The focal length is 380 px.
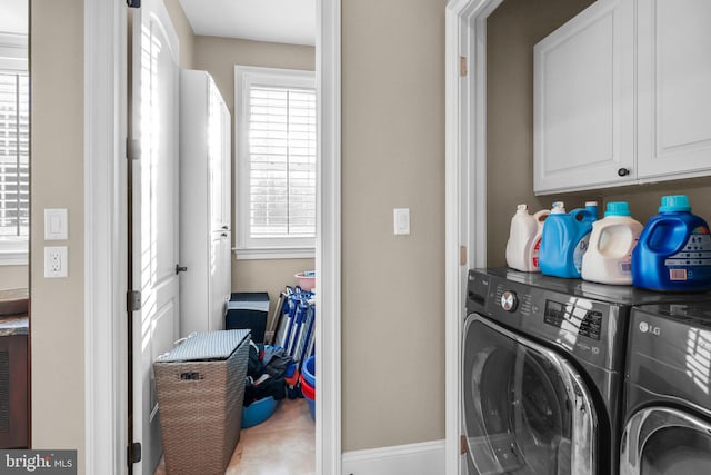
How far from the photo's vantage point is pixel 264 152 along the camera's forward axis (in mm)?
3551

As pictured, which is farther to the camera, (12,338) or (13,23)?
(13,23)

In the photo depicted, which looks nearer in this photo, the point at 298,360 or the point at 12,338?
the point at 12,338

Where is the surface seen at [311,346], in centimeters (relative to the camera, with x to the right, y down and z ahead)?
(-32, 78, 275)

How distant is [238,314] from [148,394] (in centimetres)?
118

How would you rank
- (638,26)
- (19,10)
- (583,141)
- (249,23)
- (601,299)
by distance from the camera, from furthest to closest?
1. (249,23)
2. (19,10)
3. (583,141)
4. (638,26)
5. (601,299)

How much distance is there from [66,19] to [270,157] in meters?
2.17

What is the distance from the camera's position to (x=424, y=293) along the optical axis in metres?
1.72

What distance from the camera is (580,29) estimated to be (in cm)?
152

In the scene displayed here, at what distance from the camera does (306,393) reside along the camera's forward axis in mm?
2234

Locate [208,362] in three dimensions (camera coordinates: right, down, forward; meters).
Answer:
(-0.69, 0.58, 1.80)

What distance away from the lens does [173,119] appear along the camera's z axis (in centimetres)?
217

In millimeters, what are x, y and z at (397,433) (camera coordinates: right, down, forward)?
(184, 865, 1691)

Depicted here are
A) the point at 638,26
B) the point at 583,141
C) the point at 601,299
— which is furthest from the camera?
the point at 583,141

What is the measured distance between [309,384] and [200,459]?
65 cm

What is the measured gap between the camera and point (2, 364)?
4.66 feet

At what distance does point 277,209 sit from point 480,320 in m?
2.55

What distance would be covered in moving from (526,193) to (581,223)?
1.38 feet

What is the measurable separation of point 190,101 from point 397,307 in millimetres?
1755

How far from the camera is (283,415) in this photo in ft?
7.93

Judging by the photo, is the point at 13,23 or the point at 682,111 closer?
the point at 682,111

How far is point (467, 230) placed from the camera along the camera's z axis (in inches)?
65.2

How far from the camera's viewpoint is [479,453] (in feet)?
4.70
